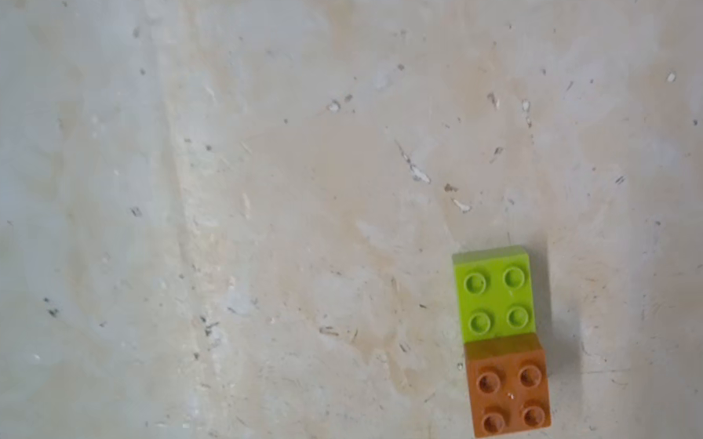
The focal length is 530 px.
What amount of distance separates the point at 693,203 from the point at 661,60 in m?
0.062

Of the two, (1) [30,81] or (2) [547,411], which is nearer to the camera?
(2) [547,411]

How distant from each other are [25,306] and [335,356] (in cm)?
12.9

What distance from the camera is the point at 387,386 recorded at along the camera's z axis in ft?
0.810

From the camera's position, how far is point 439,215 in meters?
0.231

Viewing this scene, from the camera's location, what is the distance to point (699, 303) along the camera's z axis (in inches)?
8.54

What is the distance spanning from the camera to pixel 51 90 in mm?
249

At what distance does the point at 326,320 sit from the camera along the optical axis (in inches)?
9.70

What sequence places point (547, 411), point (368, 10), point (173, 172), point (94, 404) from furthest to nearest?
point (94, 404), point (173, 172), point (368, 10), point (547, 411)

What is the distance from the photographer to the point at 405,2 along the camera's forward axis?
22.1 centimetres

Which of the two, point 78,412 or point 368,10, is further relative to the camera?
point 78,412

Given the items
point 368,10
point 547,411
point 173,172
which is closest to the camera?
point 547,411

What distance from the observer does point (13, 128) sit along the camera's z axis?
0.254 meters

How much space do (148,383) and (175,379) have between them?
0.012m

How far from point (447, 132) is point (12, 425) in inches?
8.85

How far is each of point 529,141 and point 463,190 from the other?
0.117 feet

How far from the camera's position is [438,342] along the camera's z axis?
24.0 centimetres

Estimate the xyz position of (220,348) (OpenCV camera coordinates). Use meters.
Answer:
(-0.054, 0.054, 0.256)

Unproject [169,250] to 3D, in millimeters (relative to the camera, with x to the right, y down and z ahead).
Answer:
(-72, 13, 252)

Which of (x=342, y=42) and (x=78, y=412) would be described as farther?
(x=78, y=412)

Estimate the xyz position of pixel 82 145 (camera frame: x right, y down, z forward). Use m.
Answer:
(-0.102, -0.027, 0.251)

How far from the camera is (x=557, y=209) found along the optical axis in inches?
8.75

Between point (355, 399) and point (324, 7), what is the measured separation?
0.160m
